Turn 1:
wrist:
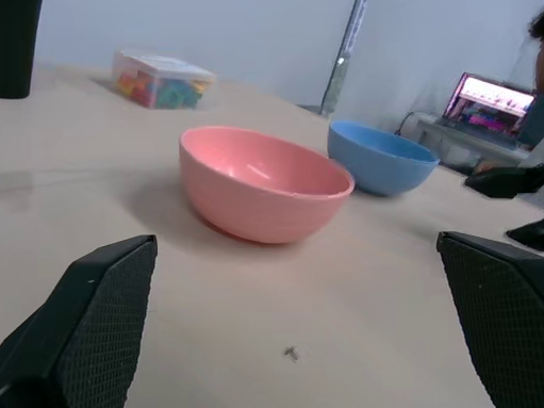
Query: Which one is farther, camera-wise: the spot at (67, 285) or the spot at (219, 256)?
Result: spot at (219, 256)
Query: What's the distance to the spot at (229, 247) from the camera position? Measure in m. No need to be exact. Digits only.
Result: 0.29
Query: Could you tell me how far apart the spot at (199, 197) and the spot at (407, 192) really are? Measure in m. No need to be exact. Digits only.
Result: 0.34
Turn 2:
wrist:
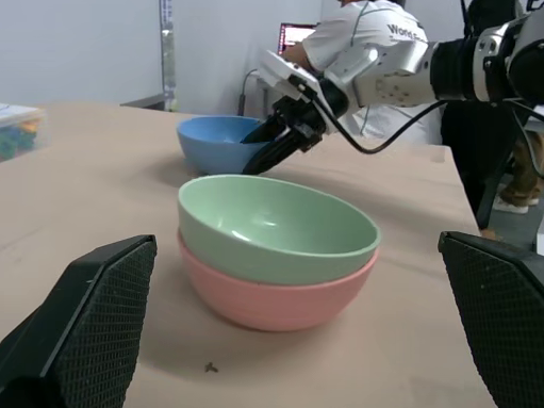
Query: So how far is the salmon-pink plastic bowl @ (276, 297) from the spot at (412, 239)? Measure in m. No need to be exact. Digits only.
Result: 0.22
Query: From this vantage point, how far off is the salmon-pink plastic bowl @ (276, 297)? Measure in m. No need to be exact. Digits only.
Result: 0.22
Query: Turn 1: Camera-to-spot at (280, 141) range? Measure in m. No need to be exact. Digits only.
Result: 0.37
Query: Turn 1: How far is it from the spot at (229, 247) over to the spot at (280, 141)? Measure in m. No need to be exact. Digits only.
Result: 0.12
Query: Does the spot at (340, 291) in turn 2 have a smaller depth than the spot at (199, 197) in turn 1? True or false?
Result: True.
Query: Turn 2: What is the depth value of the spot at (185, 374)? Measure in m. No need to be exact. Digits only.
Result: 0.23
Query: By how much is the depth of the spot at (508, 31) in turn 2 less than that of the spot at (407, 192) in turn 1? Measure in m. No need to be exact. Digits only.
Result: 0.16
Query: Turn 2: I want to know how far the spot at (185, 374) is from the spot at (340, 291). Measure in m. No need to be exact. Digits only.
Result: 0.10
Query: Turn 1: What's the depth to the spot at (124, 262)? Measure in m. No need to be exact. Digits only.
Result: 0.08
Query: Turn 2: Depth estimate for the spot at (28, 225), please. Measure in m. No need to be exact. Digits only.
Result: 0.38
